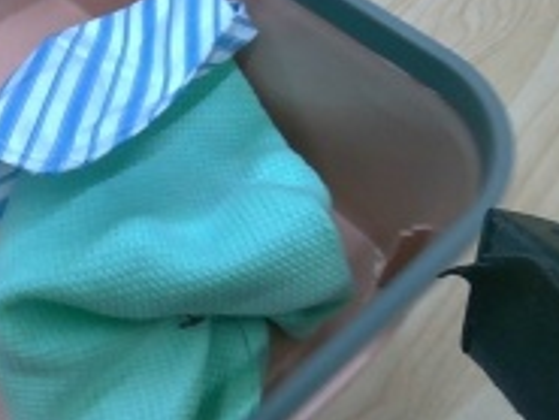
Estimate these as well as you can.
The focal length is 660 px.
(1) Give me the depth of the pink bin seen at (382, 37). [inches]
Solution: 7.5 inches
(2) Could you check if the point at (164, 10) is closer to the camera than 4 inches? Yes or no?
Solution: no
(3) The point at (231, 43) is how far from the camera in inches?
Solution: 8.3 inches
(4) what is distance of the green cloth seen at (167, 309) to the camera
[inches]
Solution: 7.1 inches
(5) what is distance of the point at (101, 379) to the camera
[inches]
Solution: 7.1 inches
